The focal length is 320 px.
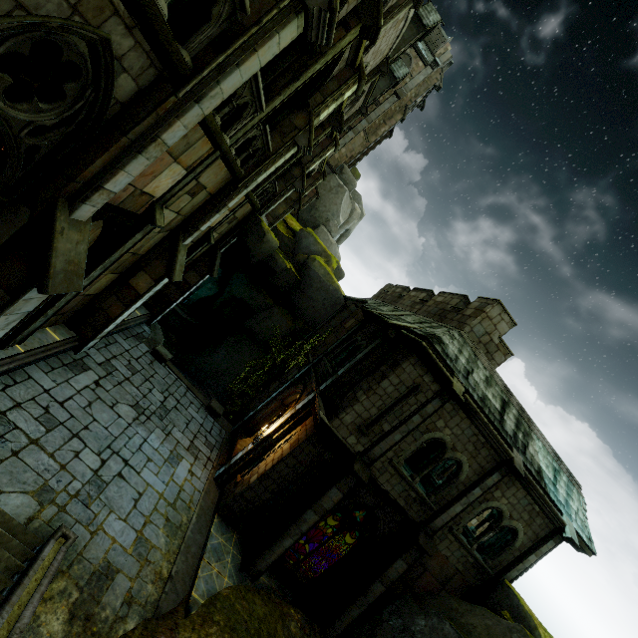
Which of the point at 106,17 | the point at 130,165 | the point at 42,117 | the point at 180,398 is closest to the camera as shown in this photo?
the point at 106,17

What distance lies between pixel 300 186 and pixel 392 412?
12.4 metres

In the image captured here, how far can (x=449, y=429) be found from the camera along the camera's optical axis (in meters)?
11.4

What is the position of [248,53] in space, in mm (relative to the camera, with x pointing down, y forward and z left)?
(-4522, 5430, 1196)

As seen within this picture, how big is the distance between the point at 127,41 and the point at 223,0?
1.62 m

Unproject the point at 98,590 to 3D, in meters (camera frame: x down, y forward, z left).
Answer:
(6.15, 7.23, 5.00)

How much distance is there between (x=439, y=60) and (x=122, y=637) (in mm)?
43305

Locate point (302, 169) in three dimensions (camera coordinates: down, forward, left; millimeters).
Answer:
(-7913, 16938, 873)

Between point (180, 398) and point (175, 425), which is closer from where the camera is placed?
point (175, 425)

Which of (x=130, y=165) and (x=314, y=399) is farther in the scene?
(x=314, y=399)

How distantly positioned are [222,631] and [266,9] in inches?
537

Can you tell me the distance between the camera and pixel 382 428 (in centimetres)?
1128

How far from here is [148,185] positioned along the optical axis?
764cm

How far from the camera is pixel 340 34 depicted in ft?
27.2

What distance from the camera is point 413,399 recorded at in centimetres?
1121

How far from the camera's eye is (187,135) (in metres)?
7.04

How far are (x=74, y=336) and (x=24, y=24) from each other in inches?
411

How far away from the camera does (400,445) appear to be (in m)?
11.3

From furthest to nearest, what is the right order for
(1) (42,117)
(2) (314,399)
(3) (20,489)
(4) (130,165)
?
1. (2) (314,399)
2. (3) (20,489)
3. (4) (130,165)
4. (1) (42,117)

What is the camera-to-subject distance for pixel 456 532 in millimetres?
11844

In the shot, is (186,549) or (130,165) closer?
(130,165)

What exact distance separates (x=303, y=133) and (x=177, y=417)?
41.2 feet

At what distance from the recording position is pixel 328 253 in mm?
25281
